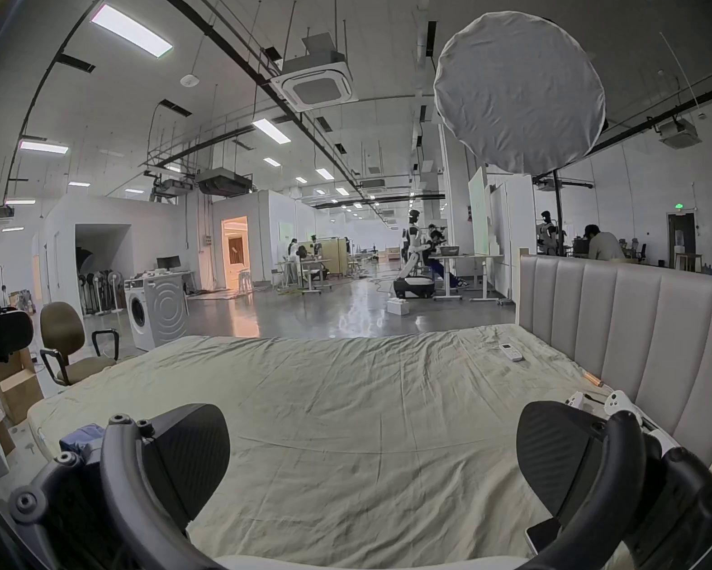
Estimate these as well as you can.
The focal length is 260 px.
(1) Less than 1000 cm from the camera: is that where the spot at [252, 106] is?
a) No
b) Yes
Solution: b)
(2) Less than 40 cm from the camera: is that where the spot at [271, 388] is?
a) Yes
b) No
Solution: b)
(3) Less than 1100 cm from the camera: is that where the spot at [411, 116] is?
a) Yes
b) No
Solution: a)
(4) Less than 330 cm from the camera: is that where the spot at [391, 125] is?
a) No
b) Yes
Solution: a)
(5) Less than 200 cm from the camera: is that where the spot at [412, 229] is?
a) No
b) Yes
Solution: a)
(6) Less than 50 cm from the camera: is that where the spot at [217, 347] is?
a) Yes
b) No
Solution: b)
